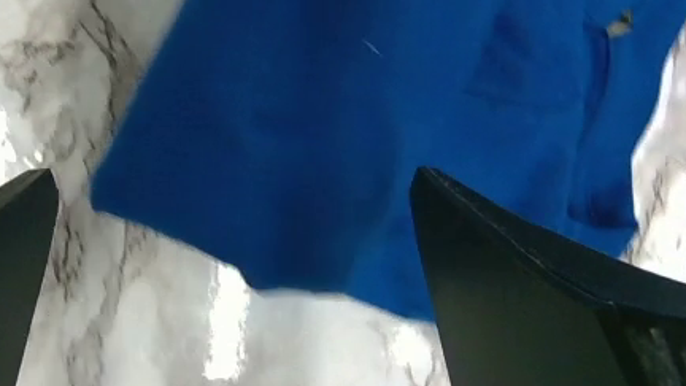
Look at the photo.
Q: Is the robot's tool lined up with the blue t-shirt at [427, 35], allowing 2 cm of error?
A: no
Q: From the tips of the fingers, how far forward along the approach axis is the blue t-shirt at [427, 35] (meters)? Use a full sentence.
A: Along where the gripper points, the separation between its tips and the blue t-shirt at [427, 35] is 0.029 m.
